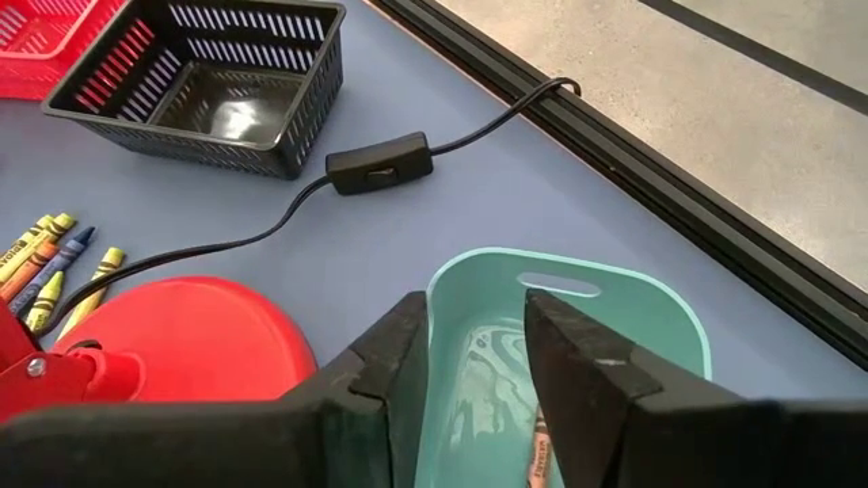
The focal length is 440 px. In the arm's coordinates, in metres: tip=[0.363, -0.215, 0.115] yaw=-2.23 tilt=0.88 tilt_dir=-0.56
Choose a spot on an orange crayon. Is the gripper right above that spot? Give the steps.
Orange crayon: at (46, 250)
Spot straight below the gripper: (485, 400)
Offset right in the picture ≈ -0.261 m
Offset up in the picture ≈ 0.090 m
Picture right, in the arm's axes = (cos(yaw), sin(yaw)) = (cos(-2.23), sin(-2.23)) = (-0.612, -0.790)
Picture up, in the arm's axes = (-sin(yaw), cos(yaw)) = (0.790, -0.612)
Move = offset right × picture right + offset up × picture up = -0.261 × (-0.612, -0.790) + 0.090 × (0.790, -0.612) = (0.231, 0.151) m
New position = tip + move = (0.363, -0.215) + (0.231, 0.151) = (0.594, -0.064) m
Length of the move = √(0.231² + 0.151²) = 0.276 m
Lined up (within 0.02 m)? 0.276 ≥ 0.02, so no
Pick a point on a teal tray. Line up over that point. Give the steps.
Teal tray: at (480, 407)
Spot straight below the gripper: (485, 400)
Offset right in the picture ≈ -0.002 m
Offset up in the picture ≈ -0.003 m
Picture right, in the arm's axes = (cos(yaw), sin(yaw)) = (cos(-2.23), sin(-2.23)) = (-0.612, -0.790)
Picture up, in the arm's axes = (-sin(yaw), cos(yaw)) = (0.790, -0.612)
Move = offset right × picture right + offset up × picture up = -0.002 × (-0.612, -0.790) + (-0.003) × (0.790, -0.612) = (-0.001, 0.003) m
New position = tip + move = (0.363, -0.215) + (-0.001, 0.003) = (0.362, -0.212) m
Length of the move = √((-0.001)² + 0.003²) = 0.003 m
Lined up before the move (within 0.02 m)? 0.003 < 0.02, so yes
